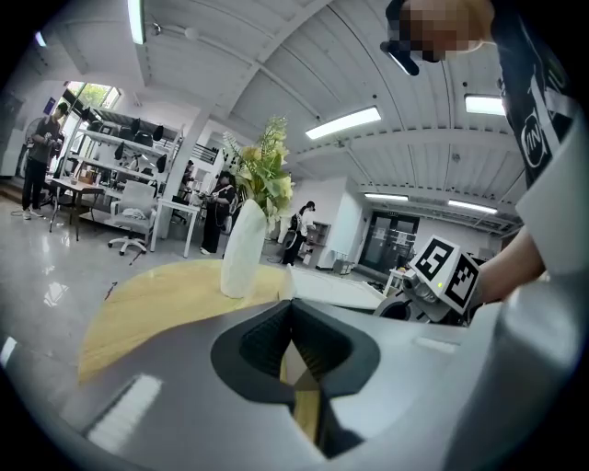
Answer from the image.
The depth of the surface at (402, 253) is 4.47 m.
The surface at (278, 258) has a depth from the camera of 3.81 m.
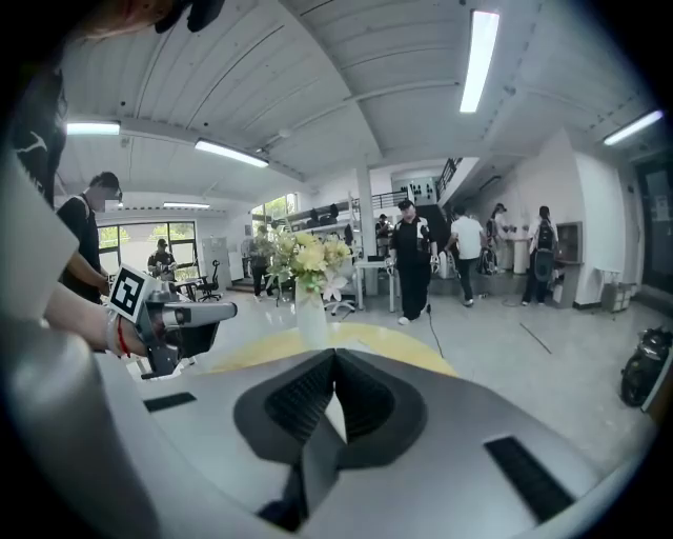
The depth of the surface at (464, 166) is 3.01 m.
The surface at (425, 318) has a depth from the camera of 2.08 m.
